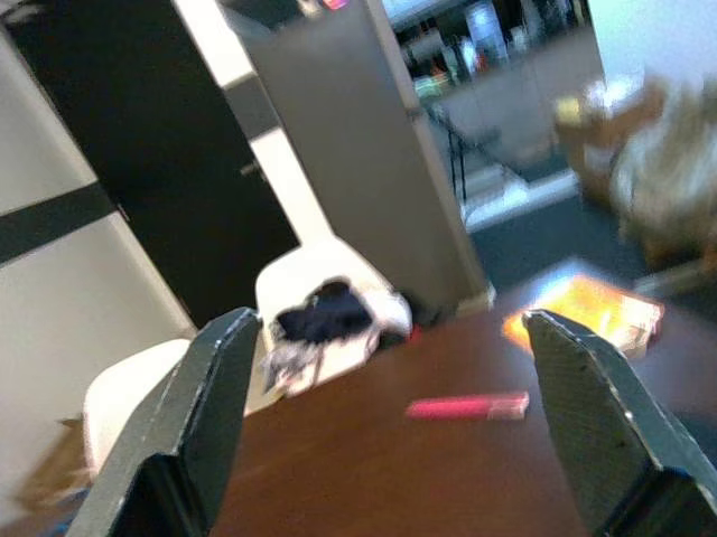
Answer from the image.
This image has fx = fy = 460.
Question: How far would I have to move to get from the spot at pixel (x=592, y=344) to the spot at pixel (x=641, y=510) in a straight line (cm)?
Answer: 2.9 cm

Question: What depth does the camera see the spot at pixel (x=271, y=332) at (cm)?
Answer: 115.5 cm

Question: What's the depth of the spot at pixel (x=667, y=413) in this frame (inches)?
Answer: 2.9 in

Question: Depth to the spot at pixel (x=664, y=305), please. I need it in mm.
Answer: 497 mm

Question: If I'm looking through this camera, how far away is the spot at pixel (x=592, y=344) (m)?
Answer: 0.089 m

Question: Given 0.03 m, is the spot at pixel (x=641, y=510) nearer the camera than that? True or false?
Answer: False

